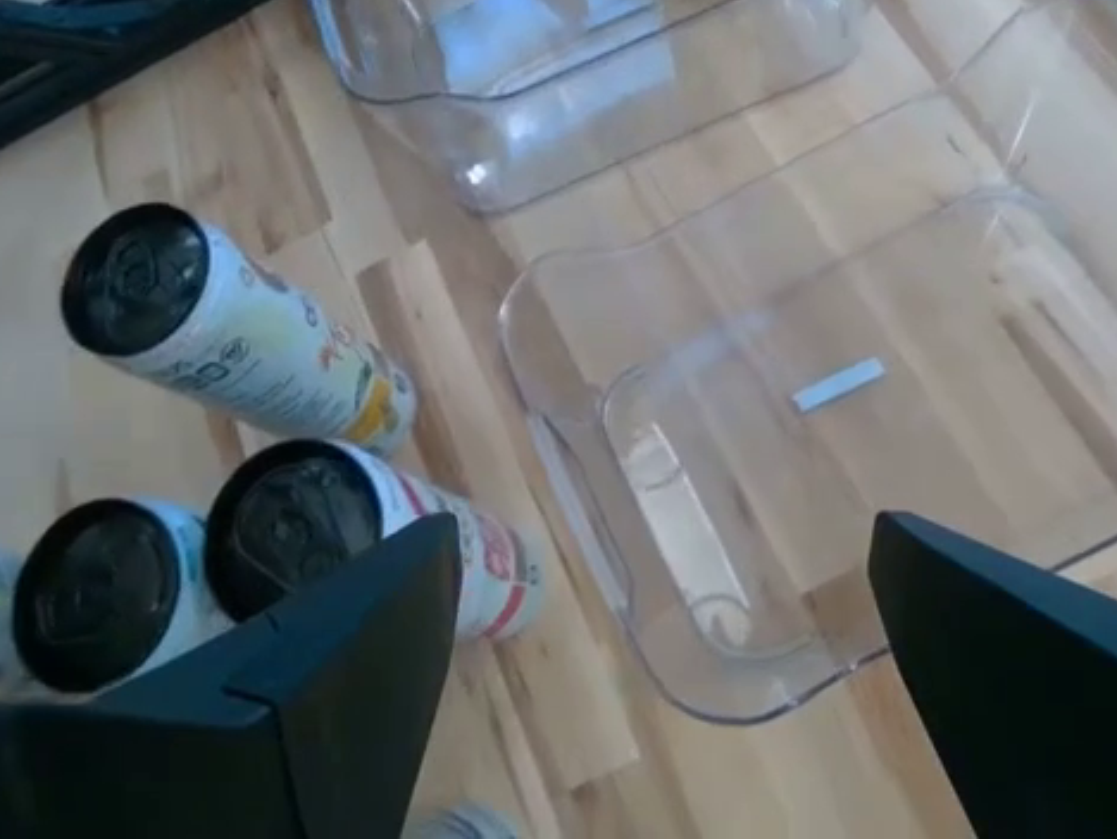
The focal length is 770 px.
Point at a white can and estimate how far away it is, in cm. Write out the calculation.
Location: (115, 608)
Edge pixels: (9, 624), (201, 560)
Size in pixels = sqrt((201 - 9)**2 + (624 - 560)**2) = 202 px
Actual size ~ 5.9 cm
Depth = focal length * actual size / size in pixels = 770 * 5.9 / 202 = 22.5 cm
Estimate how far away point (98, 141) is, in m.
0.49
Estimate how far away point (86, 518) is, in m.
0.23
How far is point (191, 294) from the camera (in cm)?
24.3
